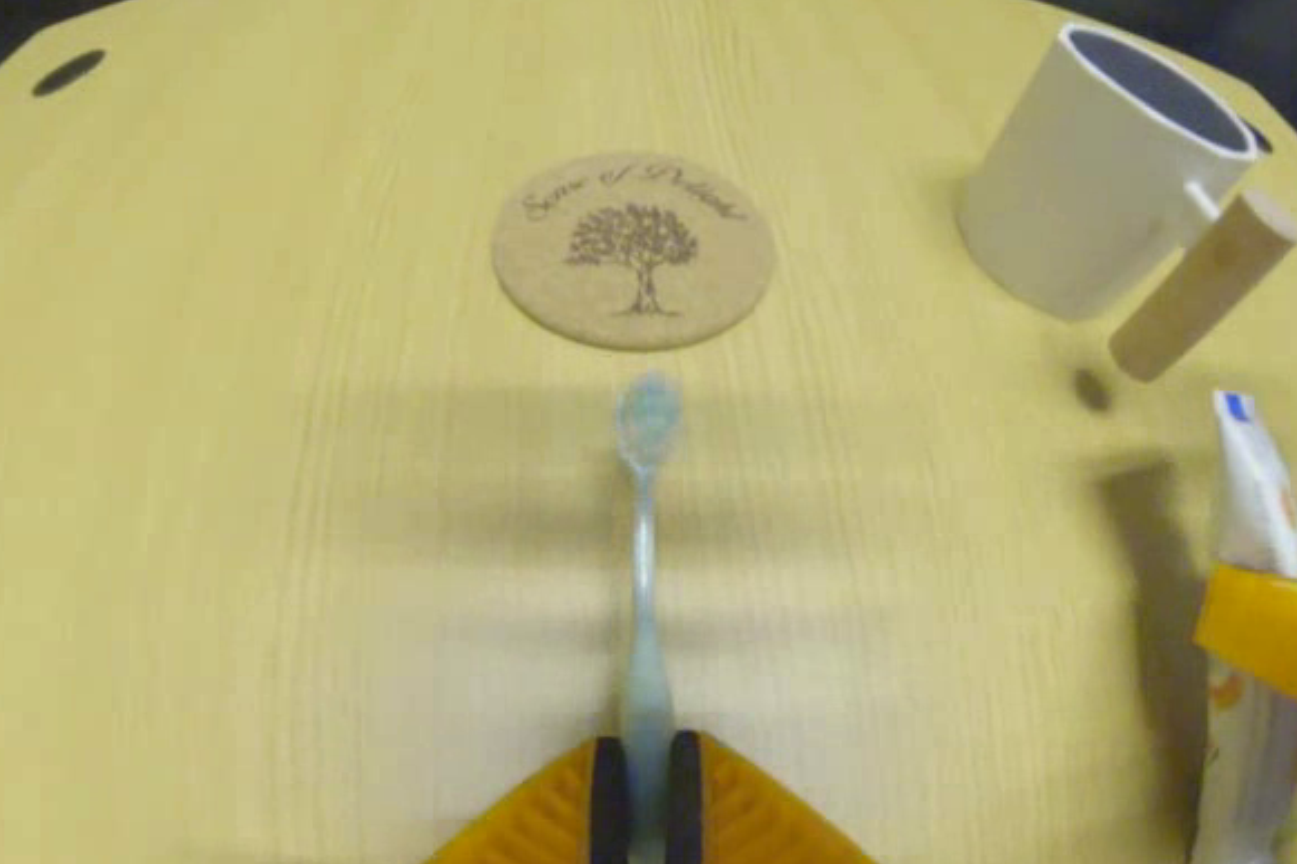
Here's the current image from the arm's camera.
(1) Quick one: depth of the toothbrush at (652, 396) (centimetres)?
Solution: ~19.4 centimetres
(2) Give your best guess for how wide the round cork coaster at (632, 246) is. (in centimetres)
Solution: ~9.5 centimetres
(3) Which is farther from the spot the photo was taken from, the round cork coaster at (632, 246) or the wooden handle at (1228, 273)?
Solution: the round cork coaster
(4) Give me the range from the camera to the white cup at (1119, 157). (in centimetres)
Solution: ~16.9 centimetres
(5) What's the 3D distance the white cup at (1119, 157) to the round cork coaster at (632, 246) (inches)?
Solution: ~6.5 inches
